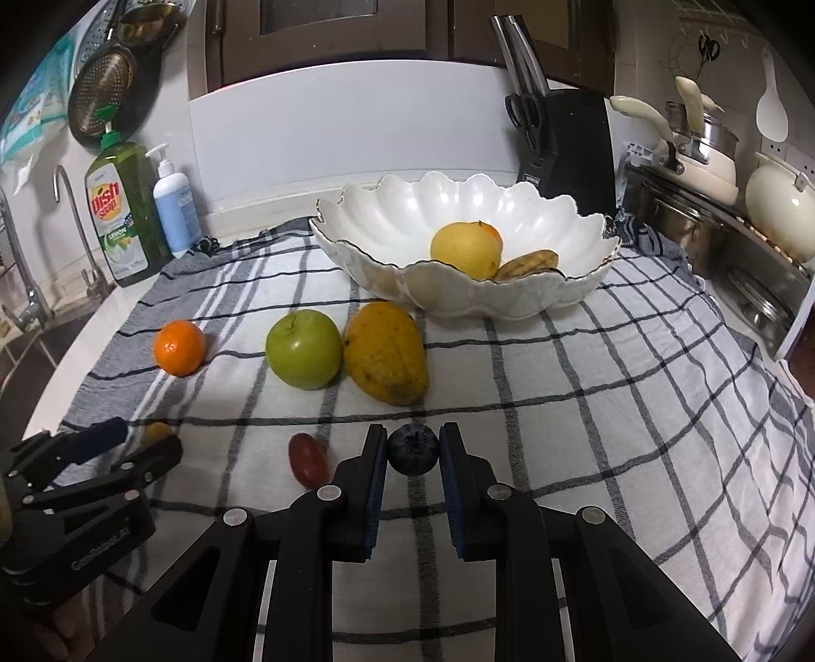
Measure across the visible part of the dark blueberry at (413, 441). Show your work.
True span ≈ 2.1 cm
Edges: (413, 422), (413, 476)
Span in the image = 476 − 422 = 54 px
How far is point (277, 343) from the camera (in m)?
0.17
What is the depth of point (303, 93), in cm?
31.8
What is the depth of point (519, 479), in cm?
14.7
